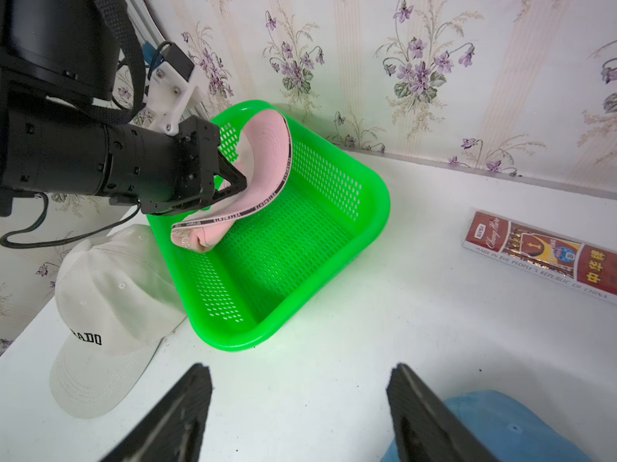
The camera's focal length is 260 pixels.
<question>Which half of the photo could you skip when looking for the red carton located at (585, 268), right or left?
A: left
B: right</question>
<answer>A</answer>
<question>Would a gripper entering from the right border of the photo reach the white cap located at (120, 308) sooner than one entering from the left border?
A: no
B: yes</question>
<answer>A</answer>
